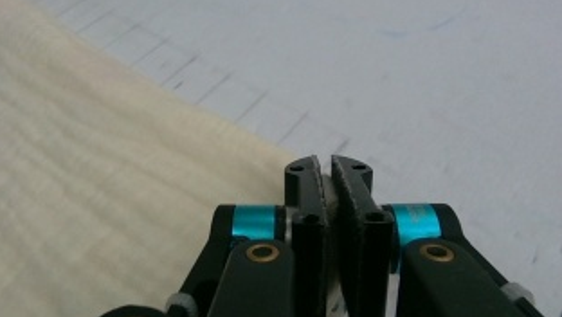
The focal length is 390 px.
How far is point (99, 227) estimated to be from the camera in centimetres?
12.7

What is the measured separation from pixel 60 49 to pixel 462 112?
0.576 feet

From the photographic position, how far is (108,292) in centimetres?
11.5

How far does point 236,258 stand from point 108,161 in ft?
0.310

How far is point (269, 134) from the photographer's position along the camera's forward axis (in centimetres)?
14.8

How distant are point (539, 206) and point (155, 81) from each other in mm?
151

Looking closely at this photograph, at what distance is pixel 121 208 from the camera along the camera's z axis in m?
0.131

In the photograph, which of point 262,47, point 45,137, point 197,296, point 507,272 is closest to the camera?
point 197,296

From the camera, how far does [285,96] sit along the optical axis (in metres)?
0.159

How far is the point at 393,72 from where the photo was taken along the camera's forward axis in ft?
0.542

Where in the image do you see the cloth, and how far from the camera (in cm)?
(38, 184), 13.8 cm

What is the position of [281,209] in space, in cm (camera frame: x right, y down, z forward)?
(0.0, 1.1, 8.7)

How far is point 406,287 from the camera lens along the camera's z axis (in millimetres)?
68

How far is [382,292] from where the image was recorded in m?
0.077

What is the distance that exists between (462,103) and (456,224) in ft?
0.295

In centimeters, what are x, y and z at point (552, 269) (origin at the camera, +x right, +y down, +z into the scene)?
(8.2, 3.3, 11.5)

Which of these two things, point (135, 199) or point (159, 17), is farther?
point (159, 17)

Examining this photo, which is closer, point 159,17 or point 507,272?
point 507,272
